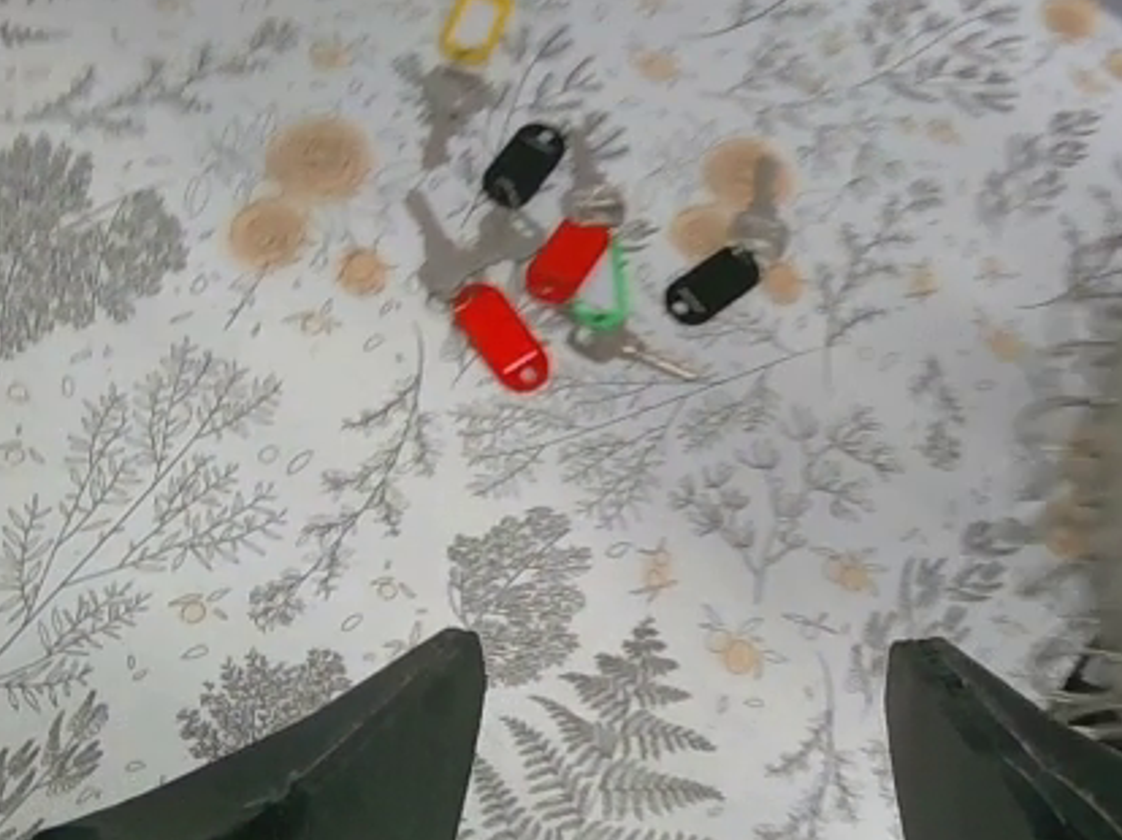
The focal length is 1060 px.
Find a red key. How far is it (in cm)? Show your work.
Pixel: (497, 331)
Endpoints: (462, 287), (538, 386)
Apparent size = √((538 − 462)² + (386 − 287)²) = 125 px
Physical size ≈ 4.9 cm
Distance from the camera = focal length × physical size ÷ apparent size = 1060 × 4.9 ÷ 125 = 41.6 cm
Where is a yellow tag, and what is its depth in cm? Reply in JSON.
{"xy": [478, 14], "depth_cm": 46.6}
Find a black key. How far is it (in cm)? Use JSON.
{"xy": [532, 150], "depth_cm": 44.9}
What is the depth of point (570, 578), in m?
0.394
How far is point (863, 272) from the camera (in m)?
0.472
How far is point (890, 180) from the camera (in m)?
0.494
